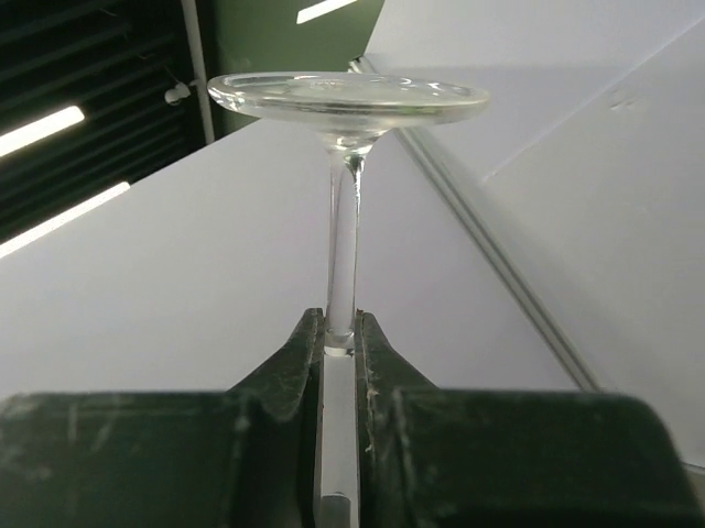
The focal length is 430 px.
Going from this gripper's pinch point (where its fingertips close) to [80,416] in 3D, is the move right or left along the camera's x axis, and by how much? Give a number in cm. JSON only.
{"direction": "left", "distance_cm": 1.8}

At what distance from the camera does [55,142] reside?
85.36 inches

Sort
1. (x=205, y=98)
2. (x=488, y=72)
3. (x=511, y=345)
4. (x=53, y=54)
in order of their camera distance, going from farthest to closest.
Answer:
1. (x=205, y=98)
2. (x=53, y=54)
3. (x=511, y=345)
4. (x=488, y=72)

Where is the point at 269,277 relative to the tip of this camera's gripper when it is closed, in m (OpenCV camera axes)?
(-0.132, -0.003, 0.603)

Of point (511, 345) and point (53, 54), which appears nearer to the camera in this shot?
point (511, 345)

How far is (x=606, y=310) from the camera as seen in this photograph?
2.277 feet

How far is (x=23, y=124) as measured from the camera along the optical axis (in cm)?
197.9

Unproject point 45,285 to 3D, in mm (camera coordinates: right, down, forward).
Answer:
(-481, 26, 685)

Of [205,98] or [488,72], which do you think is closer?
[488,72]

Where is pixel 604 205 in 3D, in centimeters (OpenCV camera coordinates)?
(35.6, -8.8, 59.2)

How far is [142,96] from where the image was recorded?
2.21 m

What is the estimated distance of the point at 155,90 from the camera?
2.23 m

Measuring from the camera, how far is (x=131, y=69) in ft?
6.65

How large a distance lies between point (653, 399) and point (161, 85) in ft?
7.94

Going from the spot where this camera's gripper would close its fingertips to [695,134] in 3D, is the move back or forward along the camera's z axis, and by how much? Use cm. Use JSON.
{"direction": "forward", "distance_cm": 30.6}

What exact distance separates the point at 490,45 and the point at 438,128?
194 mm

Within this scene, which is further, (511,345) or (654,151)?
(511,345)

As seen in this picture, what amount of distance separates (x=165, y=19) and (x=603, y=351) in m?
2.09

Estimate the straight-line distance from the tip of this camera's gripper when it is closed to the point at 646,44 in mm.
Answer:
503

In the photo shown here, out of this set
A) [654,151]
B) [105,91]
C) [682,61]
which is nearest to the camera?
[682,61]

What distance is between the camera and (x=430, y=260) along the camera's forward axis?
81.9 cm

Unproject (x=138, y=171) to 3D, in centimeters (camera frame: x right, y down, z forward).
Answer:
(-133.5, -62.8, 275.5)

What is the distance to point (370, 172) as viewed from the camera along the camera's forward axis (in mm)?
831

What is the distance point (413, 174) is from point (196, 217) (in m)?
0.41

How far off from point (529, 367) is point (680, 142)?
475 mm

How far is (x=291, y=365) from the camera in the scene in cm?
9.4

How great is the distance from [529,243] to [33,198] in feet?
8.80
